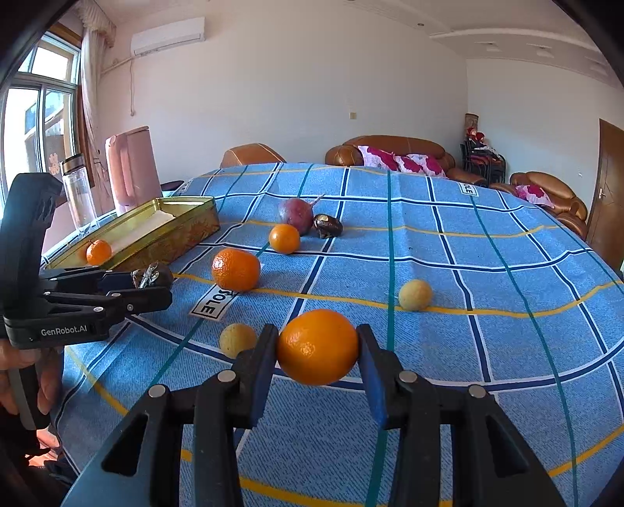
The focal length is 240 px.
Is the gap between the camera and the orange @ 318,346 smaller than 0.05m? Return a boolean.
False
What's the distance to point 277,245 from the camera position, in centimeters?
Roughly 27.2cm.
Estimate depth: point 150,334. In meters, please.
Roughly 0.171m.
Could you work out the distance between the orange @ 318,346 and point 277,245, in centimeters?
Roughly 19.1cm.
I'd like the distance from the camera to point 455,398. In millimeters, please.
Roughly 63mm.
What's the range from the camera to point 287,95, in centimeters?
Roughly 212.2cm.
